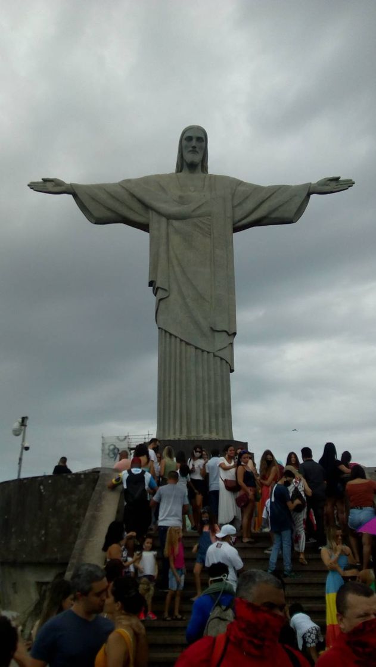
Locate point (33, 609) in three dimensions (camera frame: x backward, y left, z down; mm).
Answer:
(-9977, 2121, 3796)

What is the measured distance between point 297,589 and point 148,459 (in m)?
2.69

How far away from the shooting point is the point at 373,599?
10.3ft

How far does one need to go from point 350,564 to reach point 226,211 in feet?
28.3

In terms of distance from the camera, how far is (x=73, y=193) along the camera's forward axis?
14.7 m

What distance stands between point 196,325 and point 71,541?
18.4ft

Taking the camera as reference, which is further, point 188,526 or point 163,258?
point 163,258

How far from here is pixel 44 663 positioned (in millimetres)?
3691

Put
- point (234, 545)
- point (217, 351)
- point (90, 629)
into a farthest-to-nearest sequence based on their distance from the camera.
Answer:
1. point (217, 351)
2. point (234, 545)
3. point (90, 629)

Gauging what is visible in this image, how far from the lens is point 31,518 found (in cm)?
1010

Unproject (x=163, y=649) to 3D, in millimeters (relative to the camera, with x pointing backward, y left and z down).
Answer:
(-6977, 235, 3038)

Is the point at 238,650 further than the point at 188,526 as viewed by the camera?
No

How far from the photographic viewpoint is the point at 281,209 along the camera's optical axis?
591 inches

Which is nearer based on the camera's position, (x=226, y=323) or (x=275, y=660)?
(x=275, y=660)

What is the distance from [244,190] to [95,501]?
813 centimetres

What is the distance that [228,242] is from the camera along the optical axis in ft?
48.4

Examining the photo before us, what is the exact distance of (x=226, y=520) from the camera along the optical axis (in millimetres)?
9570

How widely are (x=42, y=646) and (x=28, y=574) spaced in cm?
684

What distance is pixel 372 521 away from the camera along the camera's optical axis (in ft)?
24.0

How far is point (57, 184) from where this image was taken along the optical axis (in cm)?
1448

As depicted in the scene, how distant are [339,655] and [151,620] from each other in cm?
481

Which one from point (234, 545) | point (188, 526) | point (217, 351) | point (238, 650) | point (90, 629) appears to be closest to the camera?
point (238, 650)

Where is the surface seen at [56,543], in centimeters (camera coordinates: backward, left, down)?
(-976, 177, 282)
